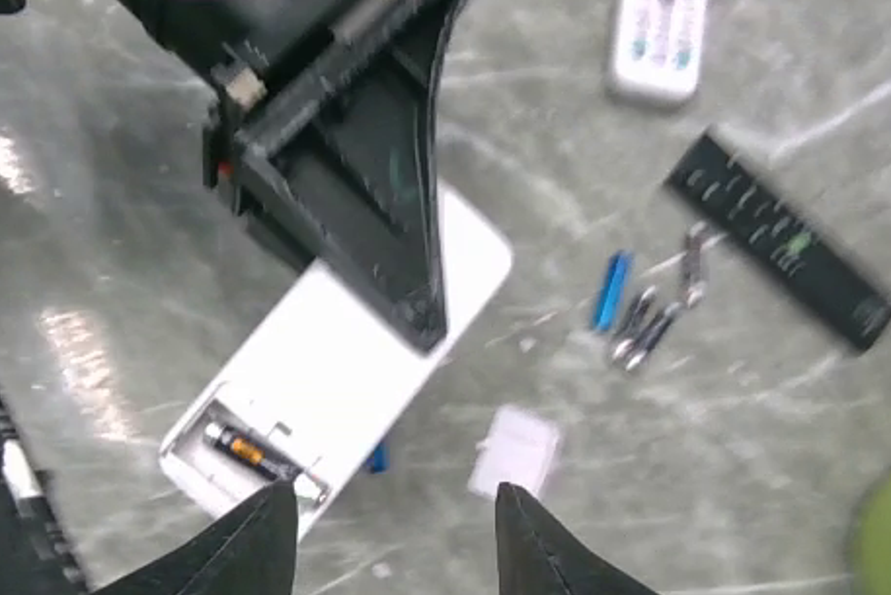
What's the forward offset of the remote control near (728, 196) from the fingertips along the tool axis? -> approx. 11.0 inches
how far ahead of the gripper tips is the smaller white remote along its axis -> approx. 13.4 inches
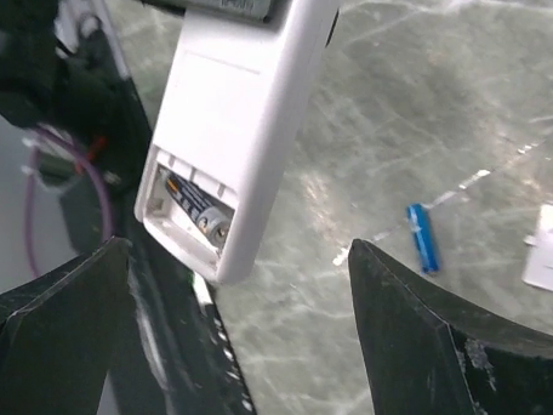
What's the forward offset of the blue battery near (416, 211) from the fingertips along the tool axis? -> approx. 4.0 inches
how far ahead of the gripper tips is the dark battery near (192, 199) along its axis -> approx. 0.6 inches
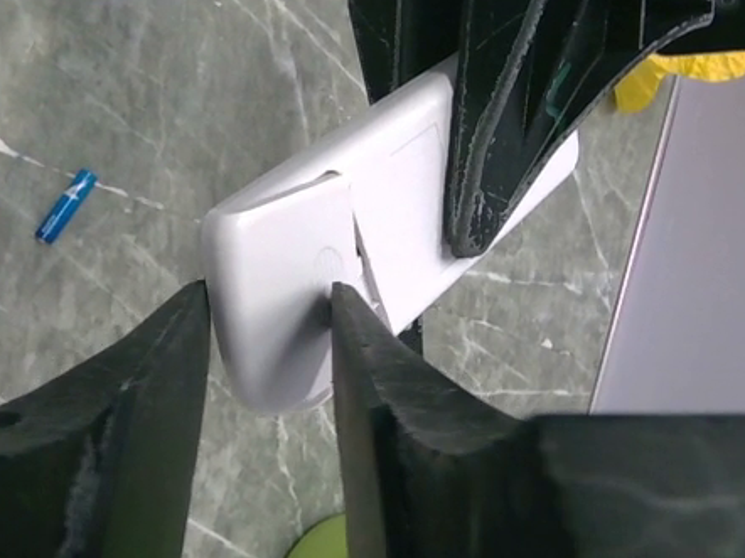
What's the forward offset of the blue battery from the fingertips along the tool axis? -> approx. 6.2 inches
